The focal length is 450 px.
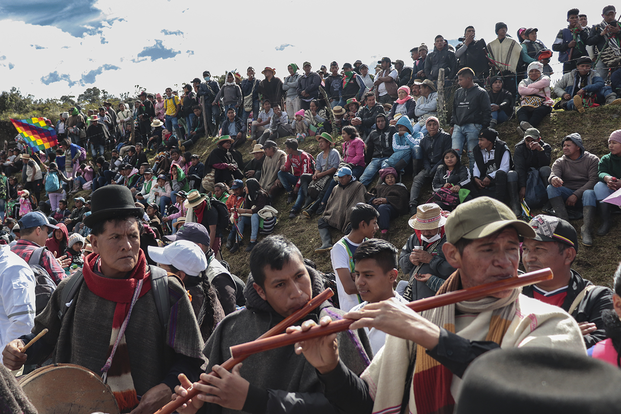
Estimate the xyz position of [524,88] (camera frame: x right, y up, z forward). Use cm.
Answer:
(439, 244, 934)

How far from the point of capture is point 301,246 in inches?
384

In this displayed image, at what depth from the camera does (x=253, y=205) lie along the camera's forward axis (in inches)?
430

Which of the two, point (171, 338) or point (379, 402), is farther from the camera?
point (171, 338)

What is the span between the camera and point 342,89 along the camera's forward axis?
538 inches

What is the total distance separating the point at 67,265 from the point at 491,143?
7.18m

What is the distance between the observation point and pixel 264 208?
10.8m

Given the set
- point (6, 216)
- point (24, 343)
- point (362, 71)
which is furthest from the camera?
point (6, 216)

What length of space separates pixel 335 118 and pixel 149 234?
787 centimetres

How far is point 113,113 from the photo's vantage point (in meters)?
23.4

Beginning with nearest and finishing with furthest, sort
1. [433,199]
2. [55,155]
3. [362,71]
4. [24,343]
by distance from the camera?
1. [24,343]
2. [433,199]
3. [362,71]
4. [55,155]

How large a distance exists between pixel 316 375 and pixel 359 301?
2.51 m

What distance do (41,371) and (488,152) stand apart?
23.7ft

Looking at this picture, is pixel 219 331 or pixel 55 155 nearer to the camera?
pixel 219 331

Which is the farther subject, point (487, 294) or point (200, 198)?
point (200, 198)

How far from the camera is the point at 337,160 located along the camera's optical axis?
10258 mm

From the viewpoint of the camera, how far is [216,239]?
912 cm

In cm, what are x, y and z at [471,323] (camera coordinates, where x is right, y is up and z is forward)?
(60, -44, 171)

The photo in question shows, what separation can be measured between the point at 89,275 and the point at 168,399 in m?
0.85

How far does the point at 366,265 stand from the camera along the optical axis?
331 centimetres

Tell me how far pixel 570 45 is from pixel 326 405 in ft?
35.2

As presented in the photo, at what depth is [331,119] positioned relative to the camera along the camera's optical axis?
13672 millimetres

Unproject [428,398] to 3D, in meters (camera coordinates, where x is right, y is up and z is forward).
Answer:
(0.44, -0.71, 1.69)
